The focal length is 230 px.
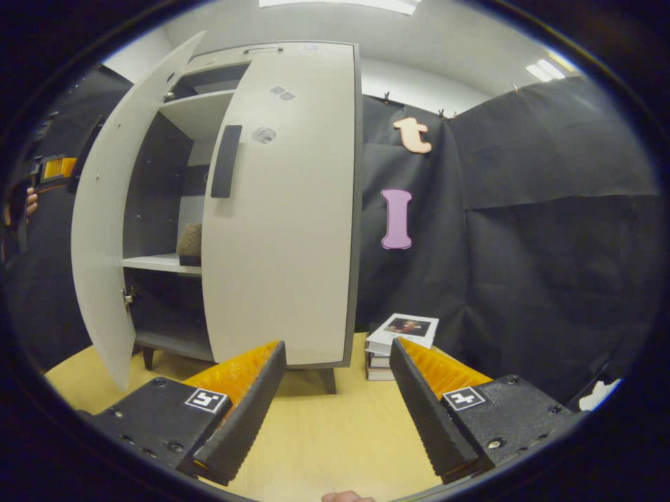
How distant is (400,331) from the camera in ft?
1.924

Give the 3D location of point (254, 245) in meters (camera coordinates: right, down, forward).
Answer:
(-0.130, -0.010, 0.344)

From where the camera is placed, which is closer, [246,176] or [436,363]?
[436,363]

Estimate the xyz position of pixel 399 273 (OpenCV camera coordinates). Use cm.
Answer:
(28.9, 11.4, 96.9)

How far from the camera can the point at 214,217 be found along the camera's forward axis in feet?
1.072

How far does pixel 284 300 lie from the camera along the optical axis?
35.8cm

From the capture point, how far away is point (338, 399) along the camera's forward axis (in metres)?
0.379

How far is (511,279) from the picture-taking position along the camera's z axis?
799mm

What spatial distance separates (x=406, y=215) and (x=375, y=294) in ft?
1.378

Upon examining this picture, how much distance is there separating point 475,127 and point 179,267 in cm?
142.2

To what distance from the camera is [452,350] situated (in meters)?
1.039

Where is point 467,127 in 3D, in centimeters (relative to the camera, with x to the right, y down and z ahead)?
(74.9, -79.8, 90.5)

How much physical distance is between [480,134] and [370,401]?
4.461 feet

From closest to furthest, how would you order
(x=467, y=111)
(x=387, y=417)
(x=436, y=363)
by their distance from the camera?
(x=436, y=363) < (x=387, y=417) < (x=467, y=111)

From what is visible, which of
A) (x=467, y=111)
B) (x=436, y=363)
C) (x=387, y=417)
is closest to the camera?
(x=436, y=363)

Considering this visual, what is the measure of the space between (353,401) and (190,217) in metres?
0.715

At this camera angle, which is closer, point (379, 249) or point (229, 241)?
point (229, 241)

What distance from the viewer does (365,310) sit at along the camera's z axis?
0.955 m

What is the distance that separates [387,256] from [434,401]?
0.902 metres

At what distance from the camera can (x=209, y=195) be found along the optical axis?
0.320m

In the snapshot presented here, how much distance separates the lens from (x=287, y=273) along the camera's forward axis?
35.8 centimetres

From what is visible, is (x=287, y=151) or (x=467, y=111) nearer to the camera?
(x=287, y=151)

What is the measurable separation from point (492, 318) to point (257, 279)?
1.122 m
